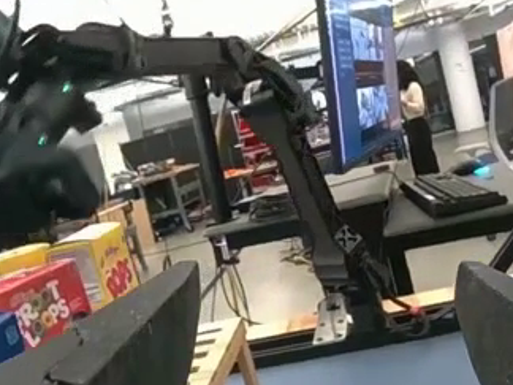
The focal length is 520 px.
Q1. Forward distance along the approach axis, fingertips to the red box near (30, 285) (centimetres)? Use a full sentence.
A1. To be level with the red box near (30, 285), the gripper must still advance 17.6 centimetres.

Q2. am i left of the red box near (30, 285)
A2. Nope

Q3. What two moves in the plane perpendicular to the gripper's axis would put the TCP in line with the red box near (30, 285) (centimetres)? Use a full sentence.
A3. Move the gripper 16.4 centimetres to the left and 10.4 centimetres down.

